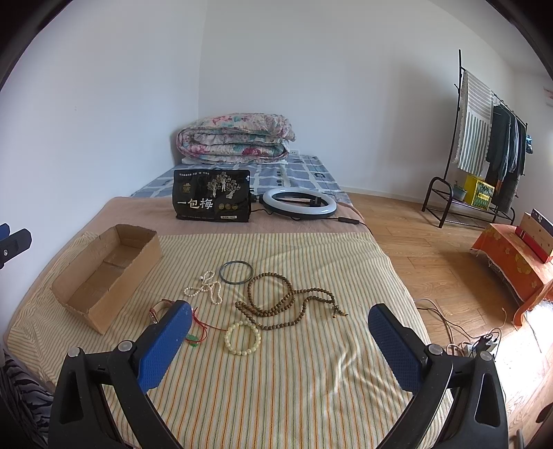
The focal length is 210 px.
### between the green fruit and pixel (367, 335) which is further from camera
Not visible

### When you look at this picture and think about how far things are from the camera, which would you say is nearer, pixel (267, 129) or pixel (377, 191)?
Pixel (267, 129)

### How far are pixel (404, 84) and the empty cardboard box at (107, 273) from each other?
Roughly 91.0 inches

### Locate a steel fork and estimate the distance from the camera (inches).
Not visible

